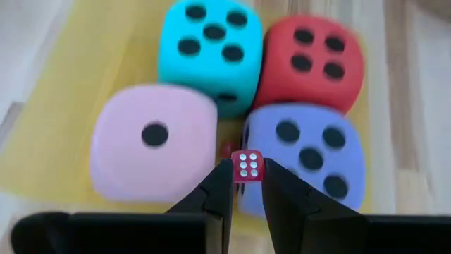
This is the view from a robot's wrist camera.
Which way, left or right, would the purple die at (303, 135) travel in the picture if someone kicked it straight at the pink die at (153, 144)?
Left

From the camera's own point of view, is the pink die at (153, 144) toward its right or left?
Left

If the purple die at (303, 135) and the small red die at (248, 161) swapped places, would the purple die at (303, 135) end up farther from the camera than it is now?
No

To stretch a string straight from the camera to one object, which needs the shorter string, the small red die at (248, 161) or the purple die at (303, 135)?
The small red die

